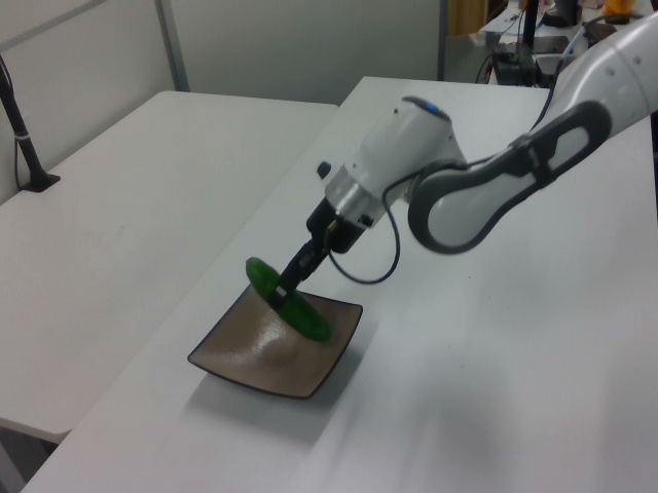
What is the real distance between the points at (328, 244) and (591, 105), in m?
0.369
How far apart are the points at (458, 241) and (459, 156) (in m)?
0.136
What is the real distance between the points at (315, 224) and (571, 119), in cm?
34.8
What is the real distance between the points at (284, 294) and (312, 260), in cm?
7.2
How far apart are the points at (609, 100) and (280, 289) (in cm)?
48.8
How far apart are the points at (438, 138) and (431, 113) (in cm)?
3.4
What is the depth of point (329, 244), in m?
0.858
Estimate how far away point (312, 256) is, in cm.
86.5
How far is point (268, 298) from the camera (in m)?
0.912
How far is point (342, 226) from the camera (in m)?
0.846
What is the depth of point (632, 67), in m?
0.732
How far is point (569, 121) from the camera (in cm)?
72.0
